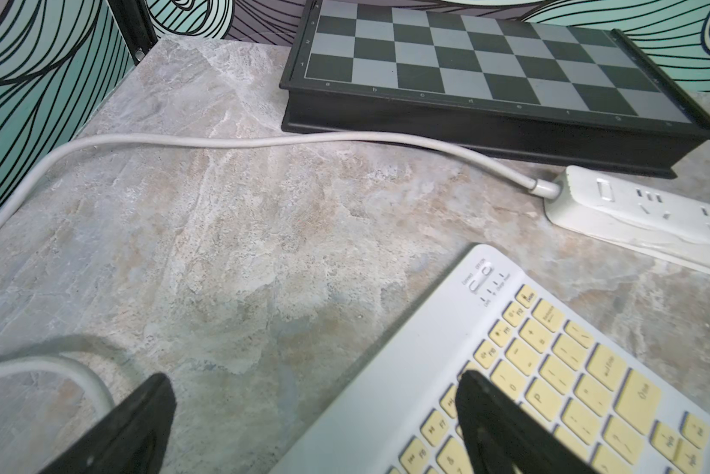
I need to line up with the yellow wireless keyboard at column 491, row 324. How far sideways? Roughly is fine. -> right by 4 in
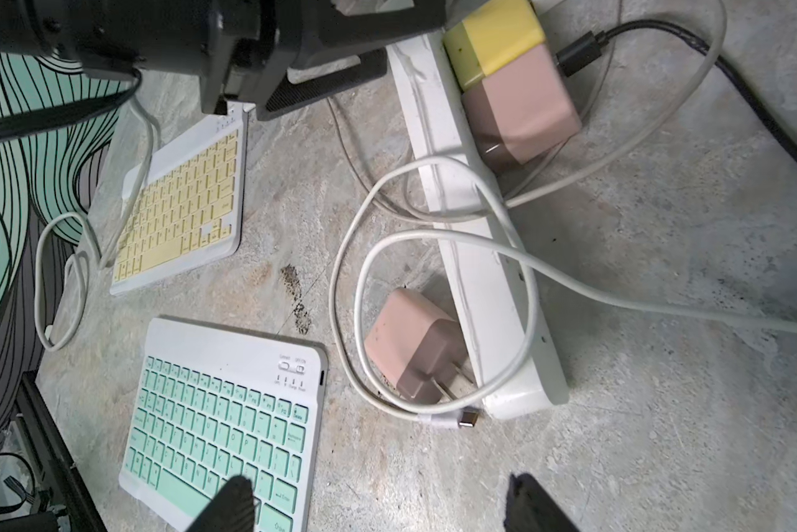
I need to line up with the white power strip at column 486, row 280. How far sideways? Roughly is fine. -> right by 2 in
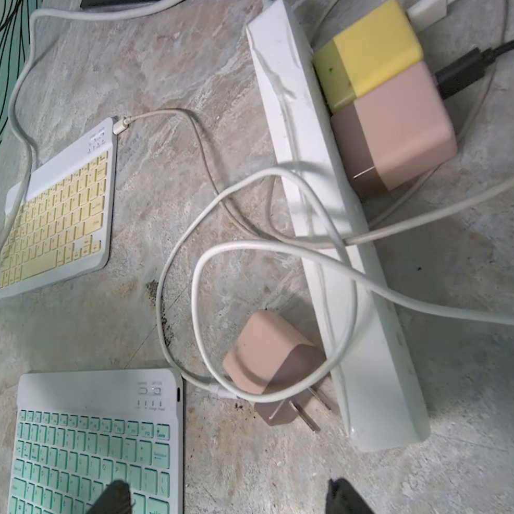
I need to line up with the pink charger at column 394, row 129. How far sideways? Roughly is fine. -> right by 3 in
